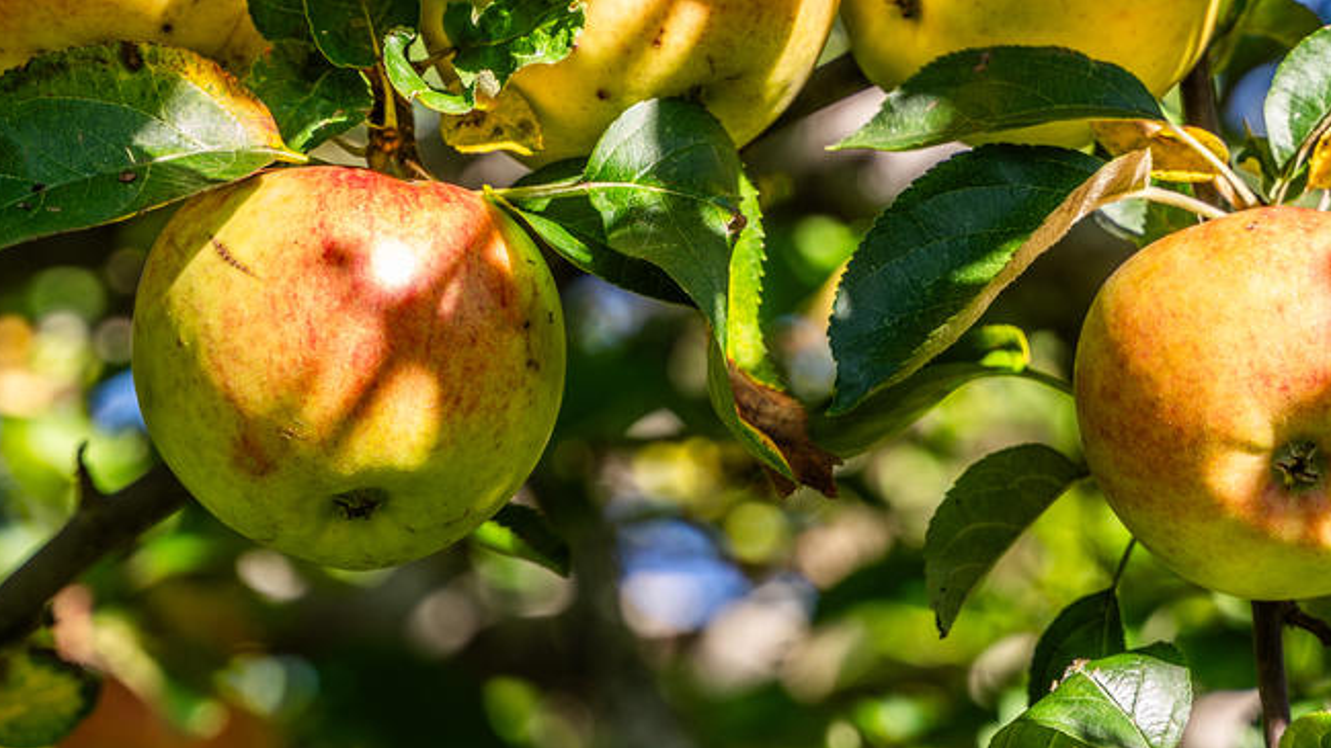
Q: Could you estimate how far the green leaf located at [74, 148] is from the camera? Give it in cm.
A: The depth is 49.7 cm.
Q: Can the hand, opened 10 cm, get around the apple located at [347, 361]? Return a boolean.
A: True
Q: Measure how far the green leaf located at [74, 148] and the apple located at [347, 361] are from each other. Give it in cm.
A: The distance is about 6.0 cm.
